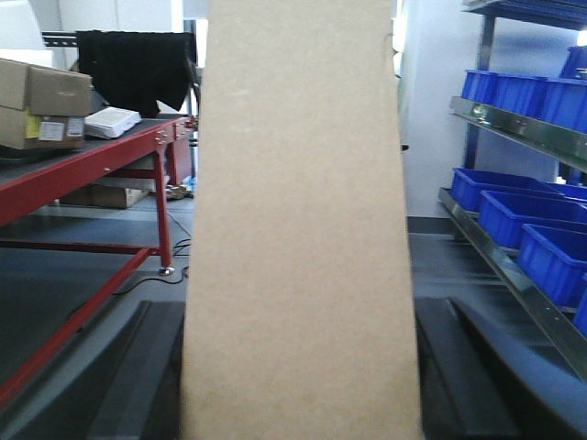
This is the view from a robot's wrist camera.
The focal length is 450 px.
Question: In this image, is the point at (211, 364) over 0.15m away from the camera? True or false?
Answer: False.

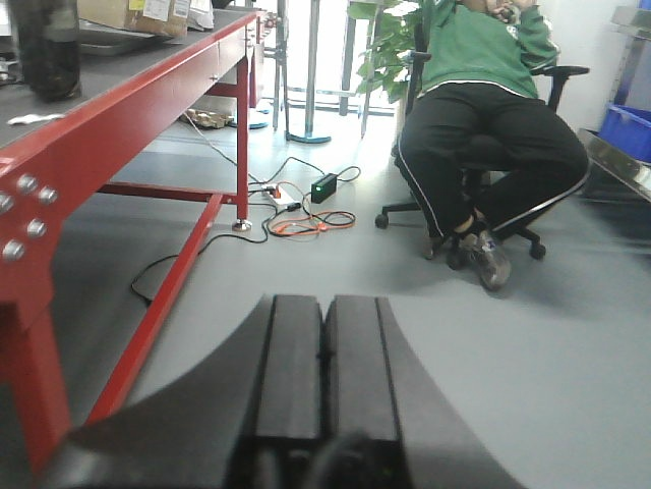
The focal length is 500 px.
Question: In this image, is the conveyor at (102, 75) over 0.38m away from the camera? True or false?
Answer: True.

